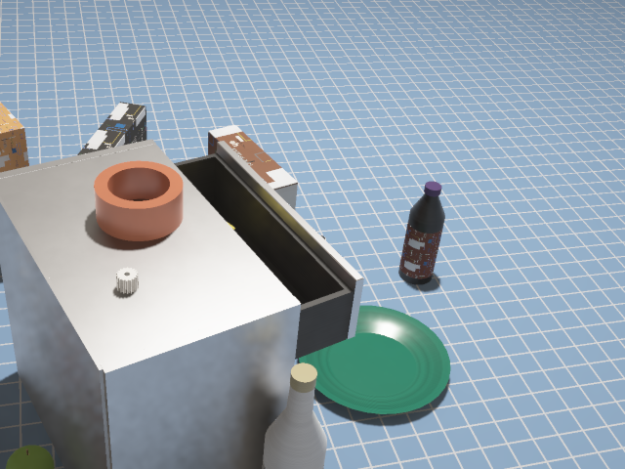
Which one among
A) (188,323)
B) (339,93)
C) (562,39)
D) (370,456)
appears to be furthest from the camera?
(562,39)

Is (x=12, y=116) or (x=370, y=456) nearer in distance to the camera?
(x=370, y=456)

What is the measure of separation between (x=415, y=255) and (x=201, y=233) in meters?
0.594

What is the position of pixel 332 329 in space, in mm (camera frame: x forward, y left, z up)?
(1064, -25, -120)

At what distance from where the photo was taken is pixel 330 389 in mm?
1333

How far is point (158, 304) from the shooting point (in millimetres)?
942

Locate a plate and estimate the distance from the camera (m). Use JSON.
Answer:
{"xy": [383, 364], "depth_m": 1.403}

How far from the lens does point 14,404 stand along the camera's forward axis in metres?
1.271

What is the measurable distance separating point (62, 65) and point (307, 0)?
87.3cm

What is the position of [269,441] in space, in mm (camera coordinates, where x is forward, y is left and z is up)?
(1012, 52, -247)

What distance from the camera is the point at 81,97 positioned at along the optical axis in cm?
205.6

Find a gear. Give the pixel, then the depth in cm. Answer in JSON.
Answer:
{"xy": [127, 280], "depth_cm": 94.0}

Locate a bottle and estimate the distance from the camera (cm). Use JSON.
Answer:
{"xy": [297, 427], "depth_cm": 98.6}

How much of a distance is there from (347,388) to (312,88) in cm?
106.1

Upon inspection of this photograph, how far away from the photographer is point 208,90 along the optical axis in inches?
84.45

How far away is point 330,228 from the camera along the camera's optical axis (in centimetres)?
171.0

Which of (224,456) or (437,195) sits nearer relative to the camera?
(224,456)

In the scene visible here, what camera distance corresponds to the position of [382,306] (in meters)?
1.529

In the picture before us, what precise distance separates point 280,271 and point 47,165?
1.140 ft

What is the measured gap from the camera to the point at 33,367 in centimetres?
118.3
